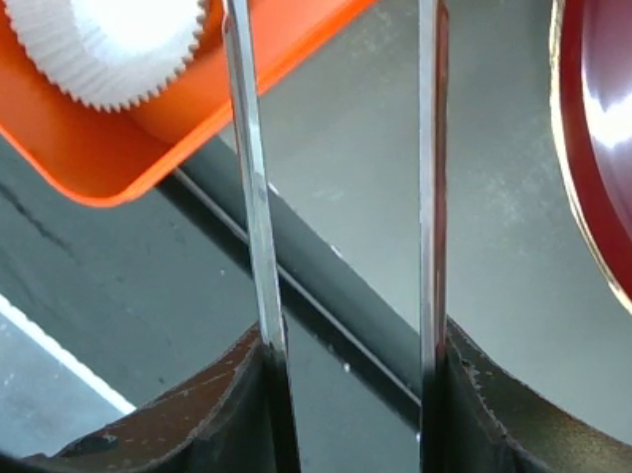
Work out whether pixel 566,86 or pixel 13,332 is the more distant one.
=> Pixel 13,332.
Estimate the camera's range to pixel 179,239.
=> 28 centimeters.
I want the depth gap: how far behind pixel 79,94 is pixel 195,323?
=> 7 centimeters.
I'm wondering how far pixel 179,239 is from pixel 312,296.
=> 6 centimeters.
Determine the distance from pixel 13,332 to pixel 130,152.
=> 15 centimeters.
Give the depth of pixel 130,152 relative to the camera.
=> 24 centimeters.
